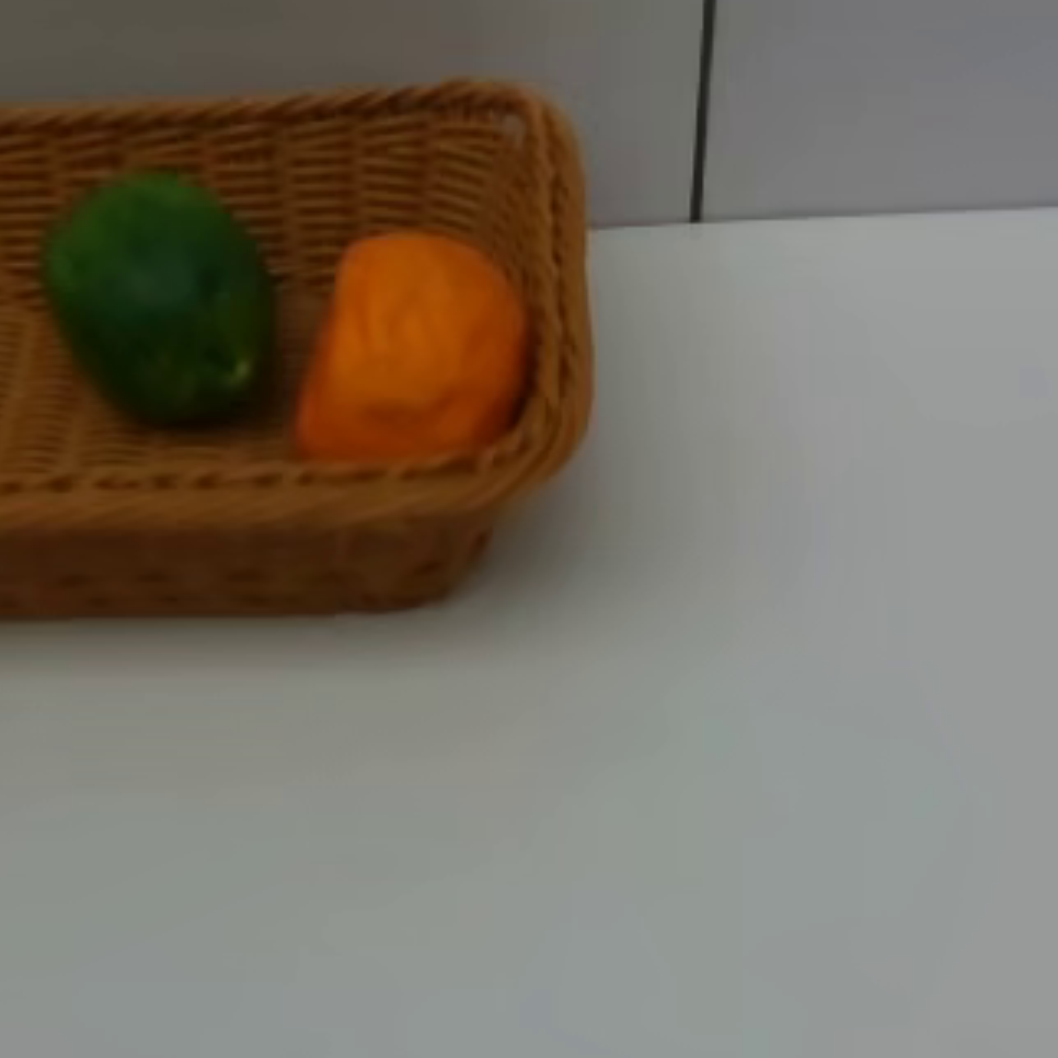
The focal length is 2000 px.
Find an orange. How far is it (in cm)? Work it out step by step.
Pixel: (425, 340)
Endpoints: (317, 346), (527, 346)
Apparent size = 527 - 317 = 210 px
True size ~ 6.0 cm
Depth = focal length * true size / apparent size = 2000 * 6.0 / 210 = 57.1 cm
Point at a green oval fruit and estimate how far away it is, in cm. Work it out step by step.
Pixel: (162, 290)
Endpoints: (108, 186), (223, 415)
Apparent size = sqrt((223 - 108)**2 + (415 - 186)**2) = 256 px
True size ~ 7.7 cm
Depth = focal length * true size / apparent size = 2000 * 7.7 / 256 = 60.2 cm
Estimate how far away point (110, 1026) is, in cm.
48.4
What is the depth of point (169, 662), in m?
0.569
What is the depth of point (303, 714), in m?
0.551
